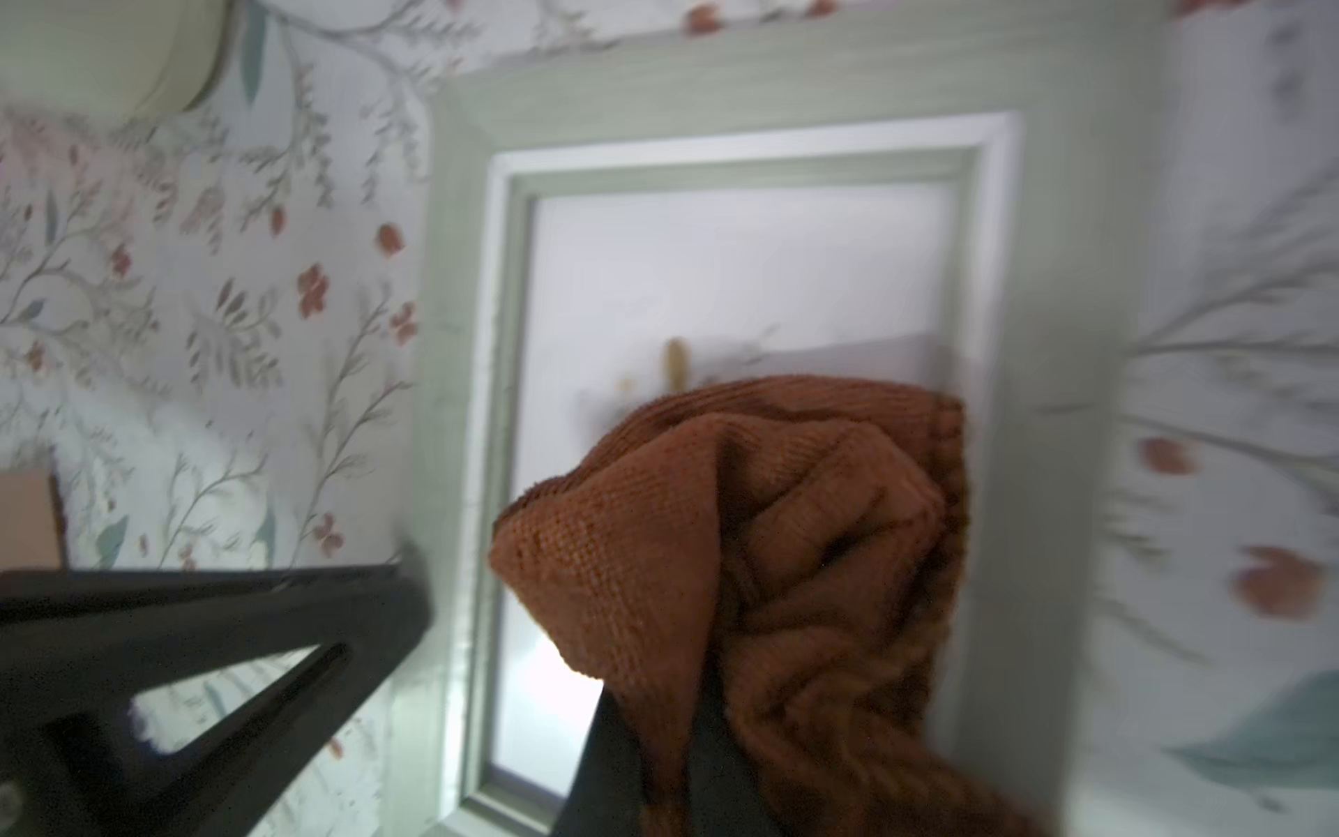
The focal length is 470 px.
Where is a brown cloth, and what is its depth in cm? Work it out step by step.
Location: (750, 536)
Edge pixels: (568, 663), (954, 595)
Apparent size = √((954 − 568)² + (663 − 595)²) = 392 px
Physical size ≈ 7.1 cm
Distance from the camera = focal length × physical size / apparent size = 470 × 7.1 / 392 = 8.5 cm
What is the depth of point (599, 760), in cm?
6.5
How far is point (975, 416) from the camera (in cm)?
9.6
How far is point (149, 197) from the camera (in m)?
0.20
